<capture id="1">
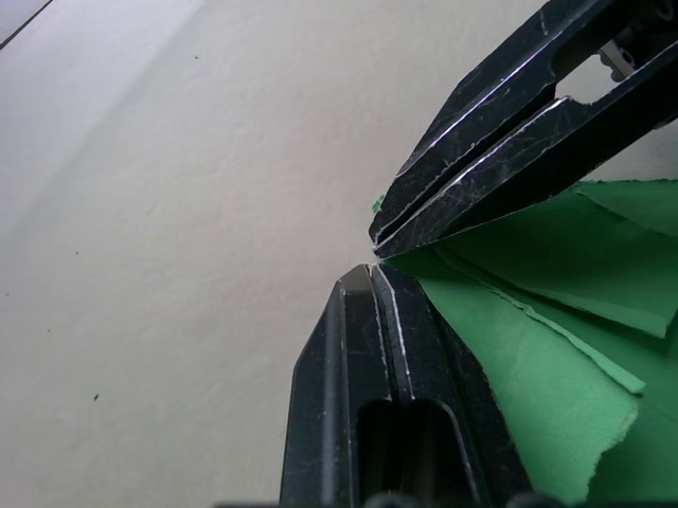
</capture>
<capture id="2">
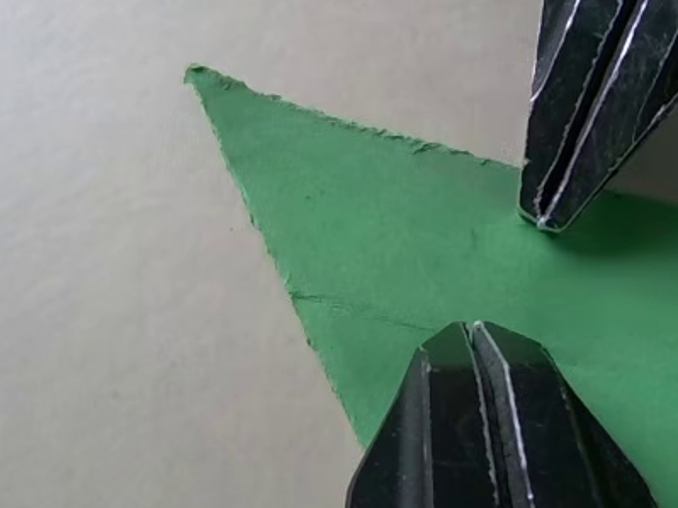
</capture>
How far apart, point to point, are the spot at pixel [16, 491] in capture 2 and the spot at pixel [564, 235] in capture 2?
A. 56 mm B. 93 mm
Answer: B
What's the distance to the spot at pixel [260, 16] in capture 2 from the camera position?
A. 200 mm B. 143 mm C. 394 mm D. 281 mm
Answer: B
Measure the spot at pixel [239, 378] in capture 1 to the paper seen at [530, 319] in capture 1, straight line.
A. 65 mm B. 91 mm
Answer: A
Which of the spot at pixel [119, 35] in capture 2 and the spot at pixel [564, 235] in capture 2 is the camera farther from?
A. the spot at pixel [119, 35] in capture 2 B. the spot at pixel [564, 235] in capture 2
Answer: A
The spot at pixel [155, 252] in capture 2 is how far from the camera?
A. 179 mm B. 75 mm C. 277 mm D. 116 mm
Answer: D
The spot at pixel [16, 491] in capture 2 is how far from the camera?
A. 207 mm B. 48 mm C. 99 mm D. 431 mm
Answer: C
